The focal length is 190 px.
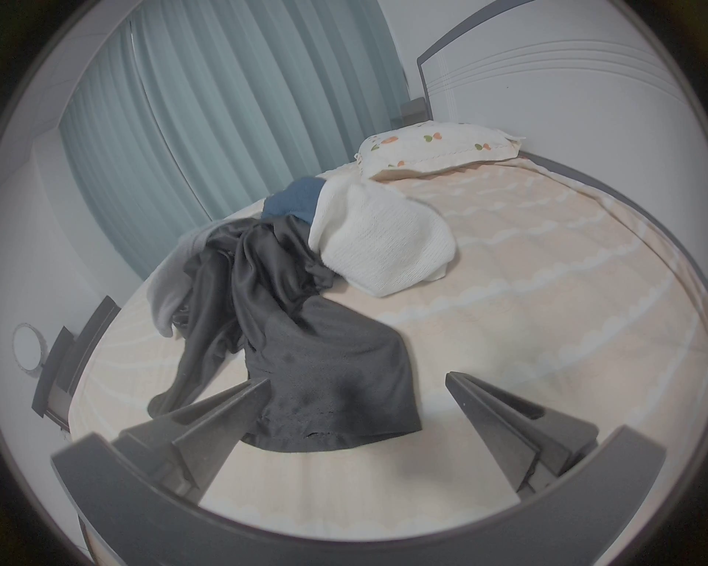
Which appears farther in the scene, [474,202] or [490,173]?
[490,173]

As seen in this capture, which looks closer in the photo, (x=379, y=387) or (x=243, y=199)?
(x=379, y=387)

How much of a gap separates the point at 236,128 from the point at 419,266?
151.8cm

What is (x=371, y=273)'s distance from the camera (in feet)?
0.582

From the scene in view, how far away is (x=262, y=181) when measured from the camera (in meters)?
1.197

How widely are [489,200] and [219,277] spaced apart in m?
0.413

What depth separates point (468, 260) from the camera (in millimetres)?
186

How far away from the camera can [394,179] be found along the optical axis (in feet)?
1.380

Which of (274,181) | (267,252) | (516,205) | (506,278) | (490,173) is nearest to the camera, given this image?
(506,278)

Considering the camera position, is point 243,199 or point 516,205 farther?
point 243,199

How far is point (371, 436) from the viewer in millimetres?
101

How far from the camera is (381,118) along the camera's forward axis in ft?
3.419

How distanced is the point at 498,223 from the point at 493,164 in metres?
0.294

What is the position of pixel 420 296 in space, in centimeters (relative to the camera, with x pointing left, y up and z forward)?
(-6.4, -1.3, 17.6)

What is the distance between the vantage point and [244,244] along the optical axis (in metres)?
0.196

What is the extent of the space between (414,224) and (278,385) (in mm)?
182

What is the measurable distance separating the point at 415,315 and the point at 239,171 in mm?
1544

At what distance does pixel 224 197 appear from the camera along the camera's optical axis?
122.5 centimetres

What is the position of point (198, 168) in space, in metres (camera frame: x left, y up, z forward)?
(1.156, 0.853, 1.045)

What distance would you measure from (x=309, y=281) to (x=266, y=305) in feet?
0.182

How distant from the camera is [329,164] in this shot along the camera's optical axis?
118.8cm

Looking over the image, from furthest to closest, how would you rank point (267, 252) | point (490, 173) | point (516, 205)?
1. point (490, 173)
2. point (516, 205)
3. point (267, 252)

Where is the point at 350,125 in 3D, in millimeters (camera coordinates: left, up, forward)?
(17, 1049, 1044)
